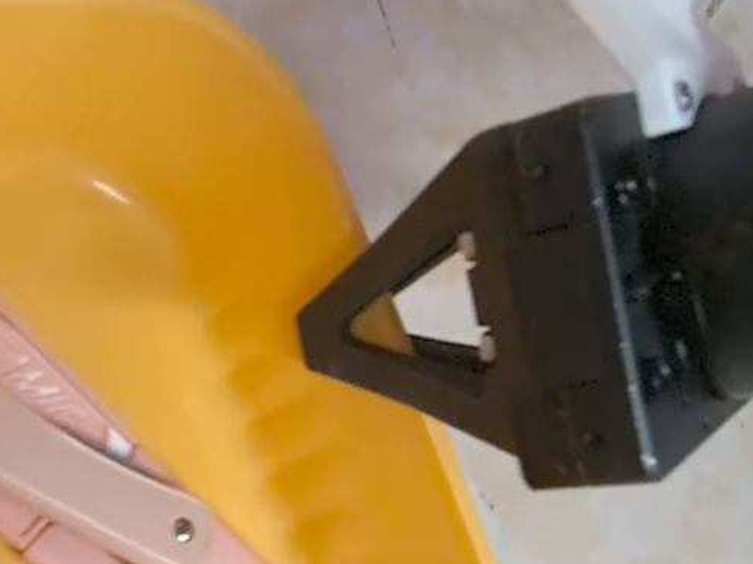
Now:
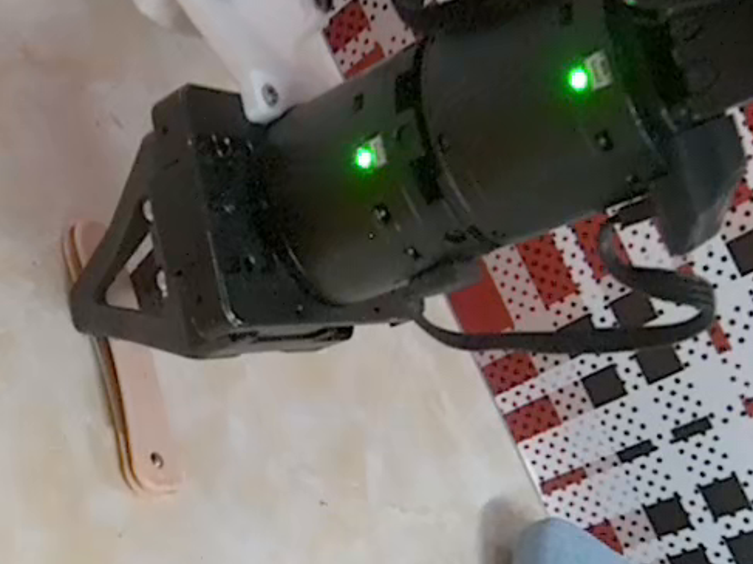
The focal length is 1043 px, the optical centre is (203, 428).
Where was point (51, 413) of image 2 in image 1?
hidden
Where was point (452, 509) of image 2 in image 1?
out of view
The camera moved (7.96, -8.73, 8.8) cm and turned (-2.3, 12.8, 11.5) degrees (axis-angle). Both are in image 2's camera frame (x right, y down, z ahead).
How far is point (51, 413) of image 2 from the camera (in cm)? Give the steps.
In image 1: hidden, so can't triangulate
Estimated depth ≈ 35.0 cm
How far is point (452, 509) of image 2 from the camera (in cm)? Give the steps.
In image 1: out of view, so can't triangulate
Estimated depth ≈ 49.3 cm
